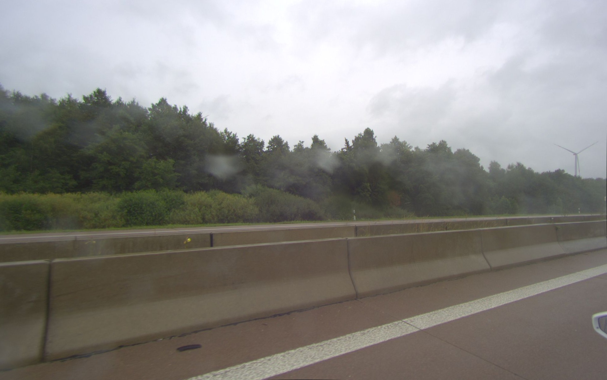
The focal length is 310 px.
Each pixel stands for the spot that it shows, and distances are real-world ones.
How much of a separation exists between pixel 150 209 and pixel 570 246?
78.7 ft

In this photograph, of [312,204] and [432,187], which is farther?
[432,187]

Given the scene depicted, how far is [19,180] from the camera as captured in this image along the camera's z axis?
31.5 metres

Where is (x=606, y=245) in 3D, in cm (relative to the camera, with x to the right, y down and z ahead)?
(909, 154, 941)

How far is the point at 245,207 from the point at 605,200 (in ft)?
196

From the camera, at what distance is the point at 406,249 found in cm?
529

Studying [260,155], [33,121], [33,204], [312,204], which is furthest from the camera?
[260,155]

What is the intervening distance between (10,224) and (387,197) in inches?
2121

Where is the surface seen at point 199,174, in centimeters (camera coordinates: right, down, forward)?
(-1606, -259, 4698)

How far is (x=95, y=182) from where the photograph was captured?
3466cm

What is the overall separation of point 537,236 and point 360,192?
158 feet

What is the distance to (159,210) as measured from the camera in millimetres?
23768

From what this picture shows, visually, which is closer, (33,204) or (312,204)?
(33,204)

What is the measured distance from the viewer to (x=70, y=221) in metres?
21.2

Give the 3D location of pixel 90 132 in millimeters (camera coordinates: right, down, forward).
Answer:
(-26169, -7007, 37840)

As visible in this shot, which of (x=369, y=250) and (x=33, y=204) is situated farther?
(x=33, y=204)

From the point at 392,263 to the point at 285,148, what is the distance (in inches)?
2208

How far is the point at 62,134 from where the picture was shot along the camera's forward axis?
35.2 m

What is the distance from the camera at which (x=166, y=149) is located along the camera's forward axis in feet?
146

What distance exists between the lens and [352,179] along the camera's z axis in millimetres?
55979

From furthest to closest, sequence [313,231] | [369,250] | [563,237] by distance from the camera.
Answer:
[563,237]
[313,231]
[369,250]

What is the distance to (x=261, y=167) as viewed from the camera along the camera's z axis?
47.2 meters

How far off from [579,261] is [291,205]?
2268cm
